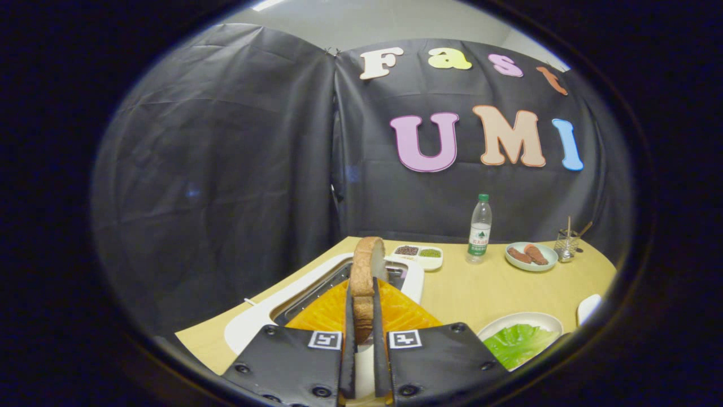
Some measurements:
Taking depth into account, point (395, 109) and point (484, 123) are 45.9 cm apart.
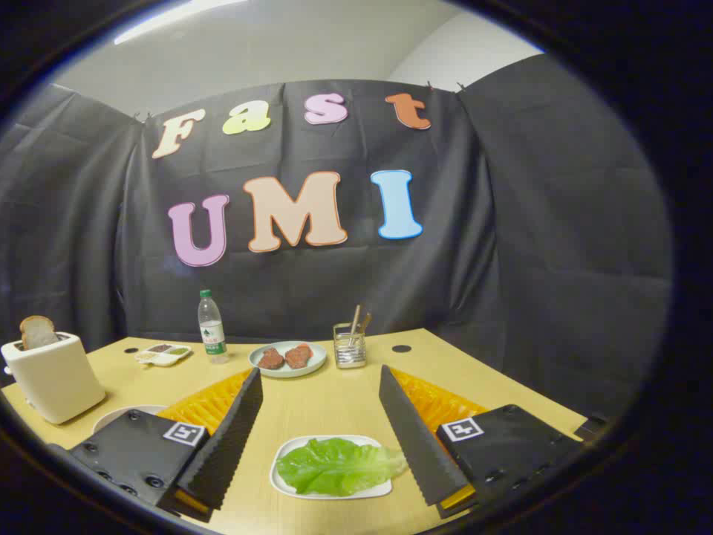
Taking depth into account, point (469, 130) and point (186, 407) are 133.7 cm apart.
